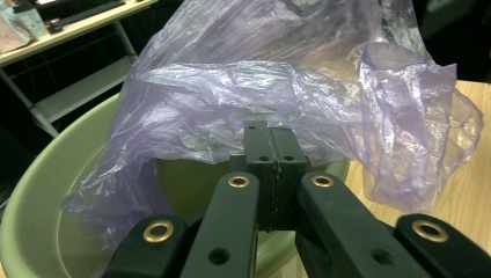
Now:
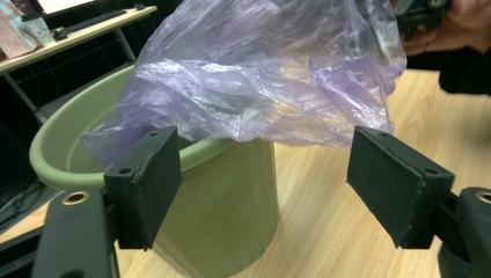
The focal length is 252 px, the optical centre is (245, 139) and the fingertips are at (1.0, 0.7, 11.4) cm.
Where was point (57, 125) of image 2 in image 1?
[42, 175]
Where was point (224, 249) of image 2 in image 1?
out of view
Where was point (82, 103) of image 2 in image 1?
[76, 138]
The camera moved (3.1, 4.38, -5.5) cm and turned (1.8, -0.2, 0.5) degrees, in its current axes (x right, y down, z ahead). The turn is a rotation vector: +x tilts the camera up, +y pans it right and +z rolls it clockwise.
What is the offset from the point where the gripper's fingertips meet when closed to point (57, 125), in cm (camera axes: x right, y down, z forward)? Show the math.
In image 1: (42, 175)
Lens distortion: small
With the camera's turn undone = (42, 175) rotated by (-1.8, 0.2, -0.5) degrees = (43, 185)
Shift in y = 185 - 125 = 60 px
Pixels from centre = 185 - 139 = 46 px
Depth = (focal length · move down - pixels from centre · move ahead) / shift = (252 · 4.38 - 46 · (-5.5)) / 60 = (1103.76 - (-253)) / 60 = 1356.76 / 60 = 22.6 cm
Right of the camera ≈ -17.1 cm
Down from the camera ≈ -1.2 cm
From the fingertips = (right, down, depth) - fingertips = (-17.1, -1.2, 22.6) - (1.0, 0.7, 11.4) = (-18.1, -1.9, 11.2) cm
Would the fingertips close on that exact spot? no
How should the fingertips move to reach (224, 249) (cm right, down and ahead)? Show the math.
In image 1: out of view, so can't triangulate
Depth by eye ≈ 24.1 cm
Right of the camera = (x - centre x) · depth / focal length = (224 - 245) · 24.1 / 252 = -2.0 cm
Down from the camera = (y - centre y) · depth / focal length = (249 - 139) · 24.1 / 252 = 10.5 cm
From the fingertips = (right, down, depth) - fingertips = (-2.0, 10.5, 24.1) - (1.0, 0.7, 11.4) = (-3.0, 9.8, 12.7) cm
Would the fingertips close on that exact spot? no
